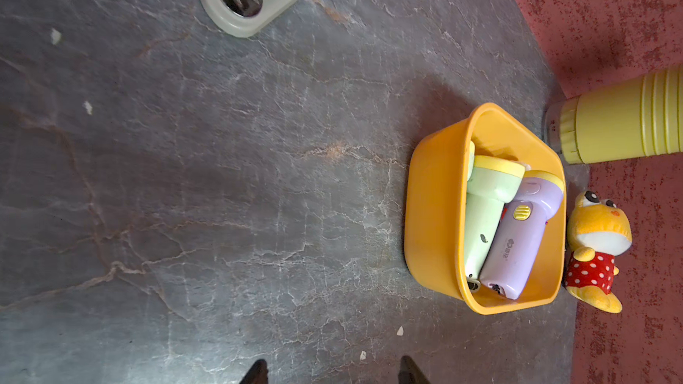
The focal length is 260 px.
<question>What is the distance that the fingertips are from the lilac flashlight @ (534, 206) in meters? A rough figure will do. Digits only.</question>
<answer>0.26</answer>
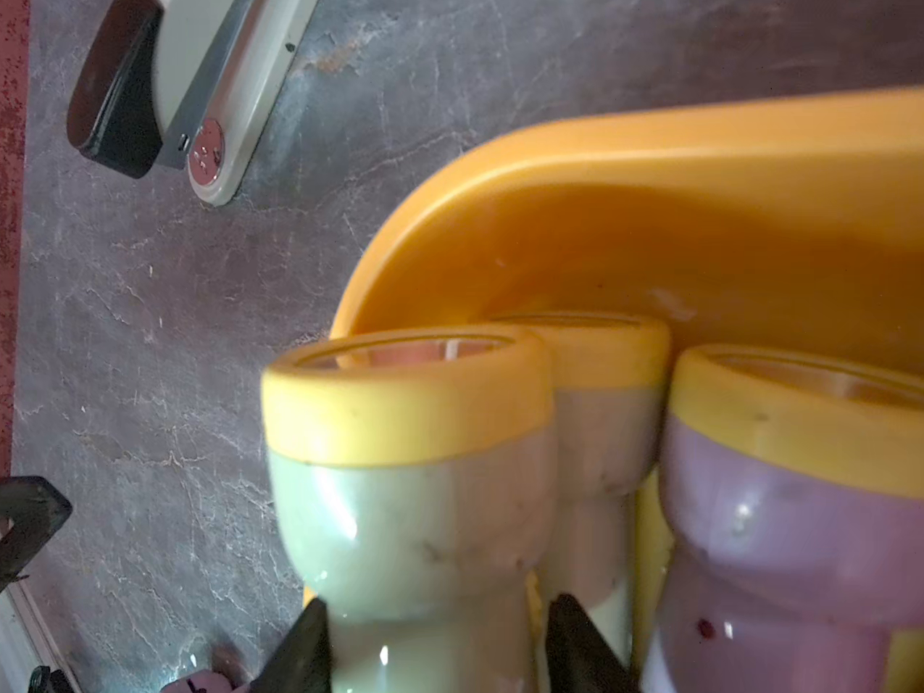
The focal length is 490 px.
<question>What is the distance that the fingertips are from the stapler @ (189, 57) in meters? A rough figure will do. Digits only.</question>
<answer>0.20</answer>
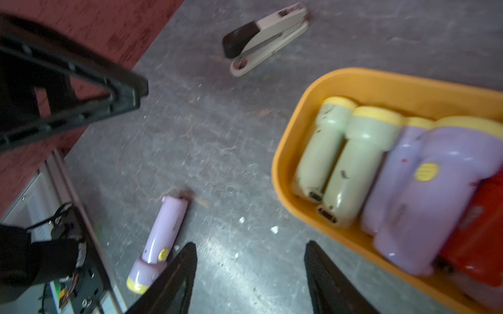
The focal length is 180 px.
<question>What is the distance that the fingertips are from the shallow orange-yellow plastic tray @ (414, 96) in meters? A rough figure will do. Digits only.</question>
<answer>0.22</answer>
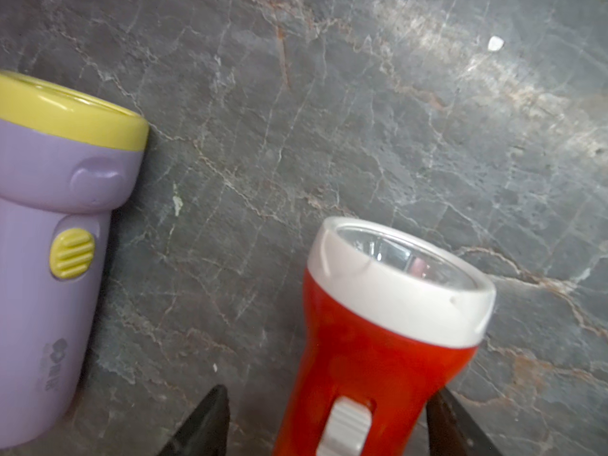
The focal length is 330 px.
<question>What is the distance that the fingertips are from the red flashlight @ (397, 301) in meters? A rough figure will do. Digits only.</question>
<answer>0.05</answer>
